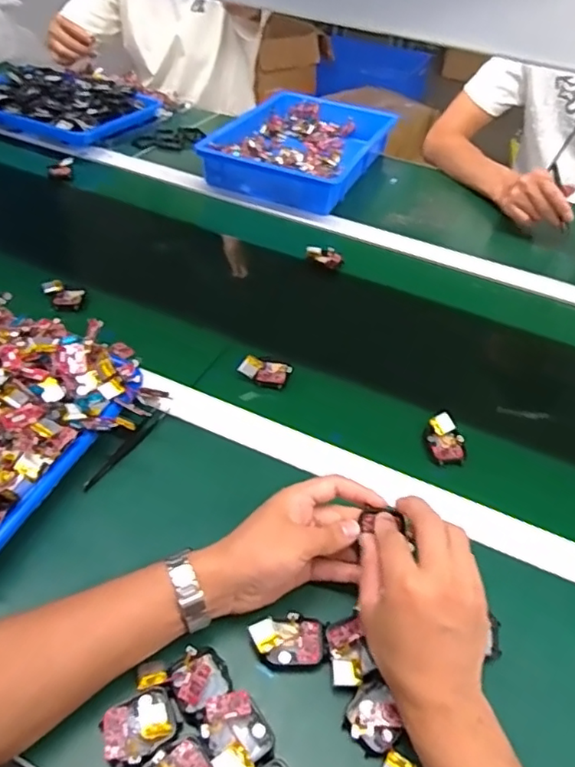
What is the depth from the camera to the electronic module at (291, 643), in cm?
43.9
